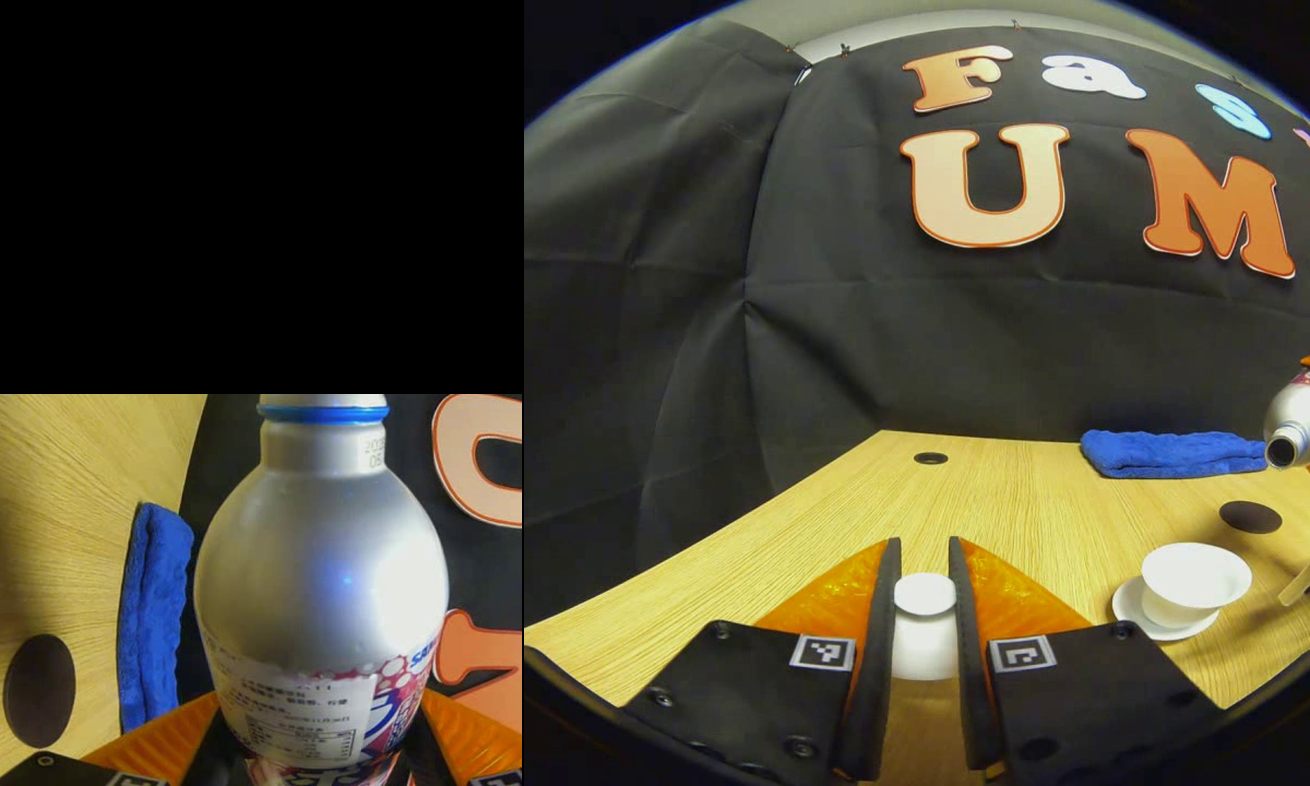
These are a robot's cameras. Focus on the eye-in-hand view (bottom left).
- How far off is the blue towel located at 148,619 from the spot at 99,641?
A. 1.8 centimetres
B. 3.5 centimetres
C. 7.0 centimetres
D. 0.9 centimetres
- C
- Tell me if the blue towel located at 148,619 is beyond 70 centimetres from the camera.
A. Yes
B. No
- B
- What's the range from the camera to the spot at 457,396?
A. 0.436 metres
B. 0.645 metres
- A
